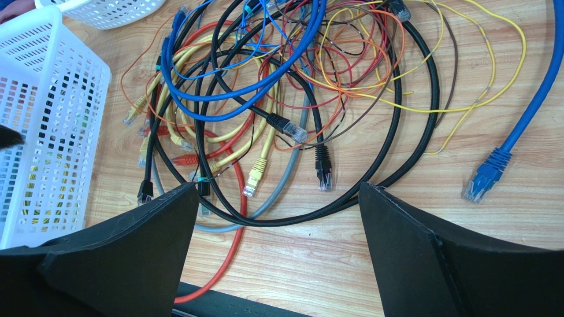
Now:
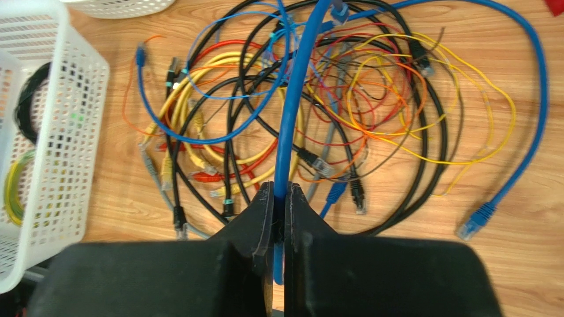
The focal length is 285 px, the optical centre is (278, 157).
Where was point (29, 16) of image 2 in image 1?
[39, 29]
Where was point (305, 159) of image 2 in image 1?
[275, 126]
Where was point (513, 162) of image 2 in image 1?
[531, 99]
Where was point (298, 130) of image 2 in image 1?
[274, 100]
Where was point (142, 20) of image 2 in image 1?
[140, 24]
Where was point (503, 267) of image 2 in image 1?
[533, 235]
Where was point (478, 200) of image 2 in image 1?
[489, 151]
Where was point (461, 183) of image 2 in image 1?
[464, 134]
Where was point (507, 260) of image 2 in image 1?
[537, 225]
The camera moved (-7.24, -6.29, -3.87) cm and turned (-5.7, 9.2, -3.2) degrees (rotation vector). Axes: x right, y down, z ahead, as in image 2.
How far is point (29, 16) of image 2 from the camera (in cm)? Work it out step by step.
Match in image 1: (39, 29)
Lens distortion: small
With the camera's turn undone = (39, 29) rotated by (5.7, -9.2, 3.2) degrees = (-61, -52)
Shift in x = -61 - 29 = -90 px
Pixels from centre = -61 - 278 = -339 px
Depth = (focal length × move right - pixels from centre × move ahead) / shift = (285 × (-7.24) - (-339) × (-3.87)) / (-90) = (-2063.4 - 1311.93) / (-90) = -3375.33 / (-90) = 37.5 cm
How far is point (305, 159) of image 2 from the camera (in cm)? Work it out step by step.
Match in image 1: (275, 126)
Lens distortion: small
With the camera's turn undone = (275, 126) rotated by (5.7, -9.2, 3.2) degrees = (231, 95)
Shift in x = 231 - 305 = -74 px
Pixels from centre = 231 - 278 = -47 px
Depth = (focal length × move right - pixels from centre × move ahead) / shift = (285 × (-7.24) - (-47) × (-3.87)) / (-74) = (-2063.4 - 181.89) / (-74) = -2245.29 / (-74) = 30.3 cm
